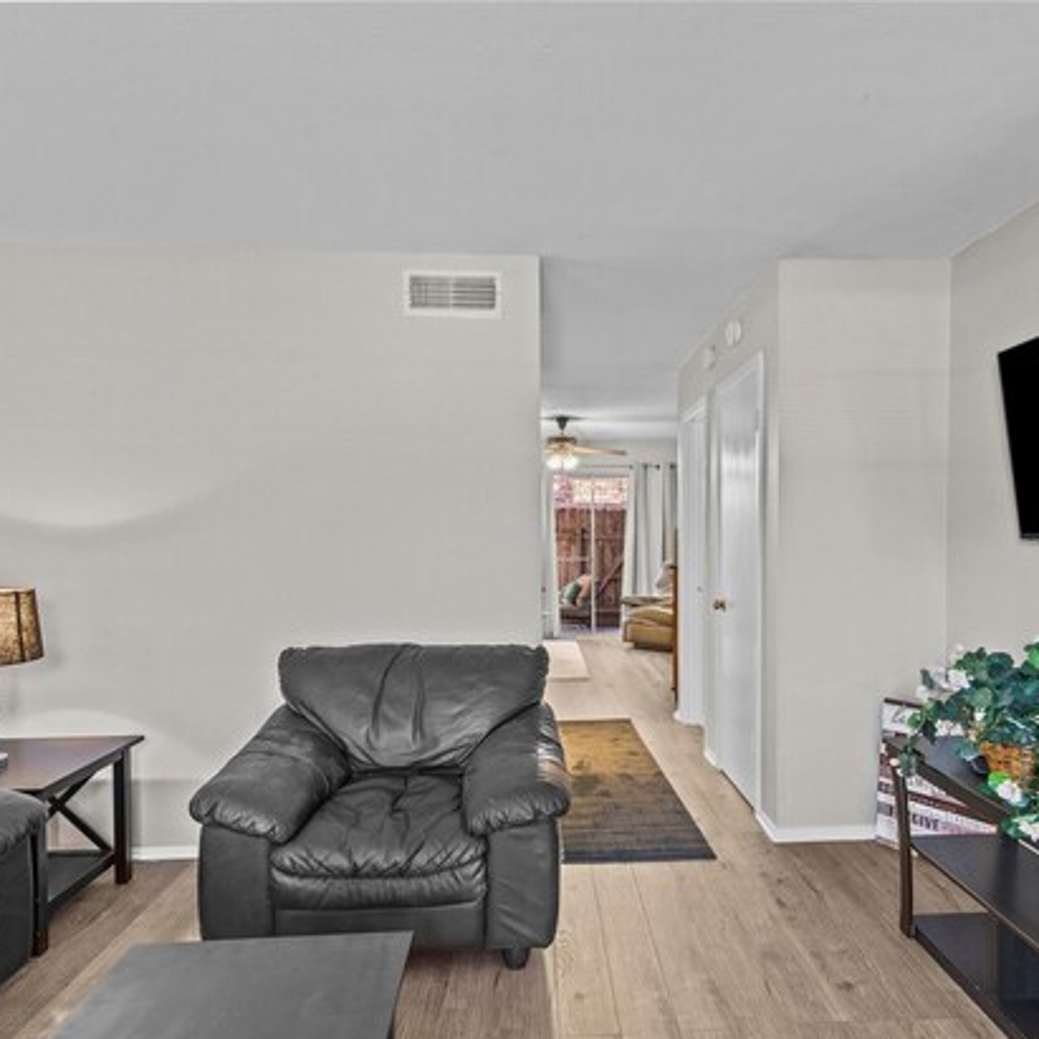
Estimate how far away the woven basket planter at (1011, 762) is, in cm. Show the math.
Edges: (979, 749), (1036, 765)
Actual size ≈ 15.3 cm
Size in the image = √((1036 - 979)² + (765 - 749)²) = 59 px
Focal length ≈ 780 px
Depth = focal length · actual size / size in the image = 780 · 15.3 / 59 = 202.3 cm
